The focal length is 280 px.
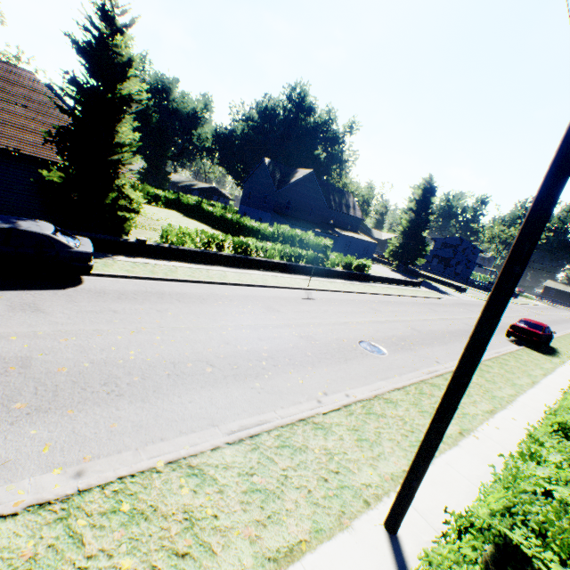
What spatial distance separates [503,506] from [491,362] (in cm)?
1243

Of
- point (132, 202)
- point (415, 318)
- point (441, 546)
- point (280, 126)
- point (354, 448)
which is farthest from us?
point (280, 126)

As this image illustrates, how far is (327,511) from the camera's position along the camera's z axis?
4.23 m

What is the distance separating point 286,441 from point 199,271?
36.4ft

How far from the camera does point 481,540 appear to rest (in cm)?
366

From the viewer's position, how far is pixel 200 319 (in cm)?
959

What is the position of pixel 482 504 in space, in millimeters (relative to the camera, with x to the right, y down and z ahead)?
(2252, 2507, 3254)

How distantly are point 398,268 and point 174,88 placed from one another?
64963mm

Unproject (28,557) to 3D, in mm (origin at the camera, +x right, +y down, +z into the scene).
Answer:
(-2613, 2786, 2908)

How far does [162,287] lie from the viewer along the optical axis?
11516 millimetres

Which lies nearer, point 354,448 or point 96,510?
point 96,510

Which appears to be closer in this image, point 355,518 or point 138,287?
point 355,518

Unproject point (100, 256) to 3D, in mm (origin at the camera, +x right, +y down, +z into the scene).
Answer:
(-8323, -1304, 12836)

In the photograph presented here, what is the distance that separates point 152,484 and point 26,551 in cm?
130

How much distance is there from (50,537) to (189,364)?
3.95 meters

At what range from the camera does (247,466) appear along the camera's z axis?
4.60 m

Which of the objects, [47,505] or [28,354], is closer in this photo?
[47,505]

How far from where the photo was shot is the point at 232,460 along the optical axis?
462 cm

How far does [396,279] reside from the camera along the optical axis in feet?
98.7

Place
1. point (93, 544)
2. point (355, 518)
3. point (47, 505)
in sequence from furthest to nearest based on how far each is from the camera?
point (355, 518) > point (47, 505) > point (93, 544)

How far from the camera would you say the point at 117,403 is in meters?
5.26

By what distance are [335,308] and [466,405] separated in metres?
7.67

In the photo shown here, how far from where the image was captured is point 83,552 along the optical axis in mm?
3059
